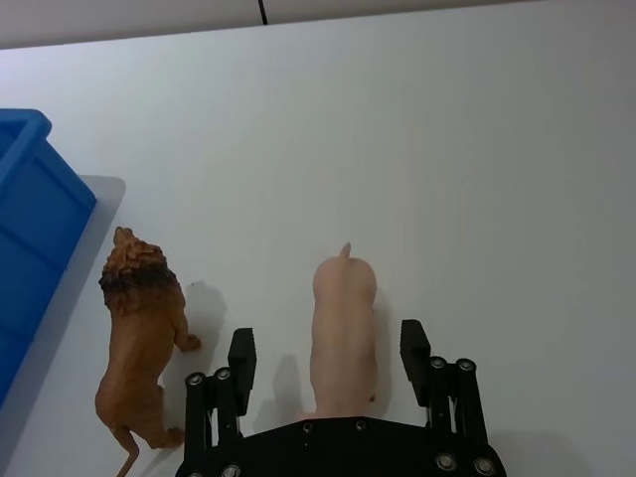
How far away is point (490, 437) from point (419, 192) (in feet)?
0.477

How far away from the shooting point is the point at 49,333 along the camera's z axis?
23.2 centimetres

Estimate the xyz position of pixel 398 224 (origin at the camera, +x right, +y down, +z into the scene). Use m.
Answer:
(0.052, -0.009, 0.245)

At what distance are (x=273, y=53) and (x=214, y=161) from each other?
0.135 metres

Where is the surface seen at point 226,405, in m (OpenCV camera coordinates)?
(-0.031, 0.058, 0.135)

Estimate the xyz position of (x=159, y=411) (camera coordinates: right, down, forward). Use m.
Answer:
(-0.071, 0.078, 0.176)

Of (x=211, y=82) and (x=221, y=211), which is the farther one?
(x=211, y=82)

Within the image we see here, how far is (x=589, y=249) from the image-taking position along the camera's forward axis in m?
0.220

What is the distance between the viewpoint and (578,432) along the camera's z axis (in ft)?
0.574

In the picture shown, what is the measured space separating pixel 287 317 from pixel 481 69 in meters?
0.252

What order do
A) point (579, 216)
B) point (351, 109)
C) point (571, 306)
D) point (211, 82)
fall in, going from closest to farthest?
point (571, 306), point (579, 216), point (351, 109), point (211, 82)

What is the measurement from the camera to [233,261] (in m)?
0.246

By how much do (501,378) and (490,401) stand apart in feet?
0.043

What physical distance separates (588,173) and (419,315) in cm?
14.8

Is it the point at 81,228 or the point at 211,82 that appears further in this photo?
the point at 211,82

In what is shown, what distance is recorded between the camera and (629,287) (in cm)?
20.6

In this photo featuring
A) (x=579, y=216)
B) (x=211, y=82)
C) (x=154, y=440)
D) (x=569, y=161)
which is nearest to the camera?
(x=154, y=440)

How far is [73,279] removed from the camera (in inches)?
9.86

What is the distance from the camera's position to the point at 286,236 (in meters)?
0.251

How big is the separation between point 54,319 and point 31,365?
0.027m

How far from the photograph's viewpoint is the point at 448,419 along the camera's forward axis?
0.427ft

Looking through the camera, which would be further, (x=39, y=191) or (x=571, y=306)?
(x=39, y=191)

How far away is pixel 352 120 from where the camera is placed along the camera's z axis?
11.80 inches
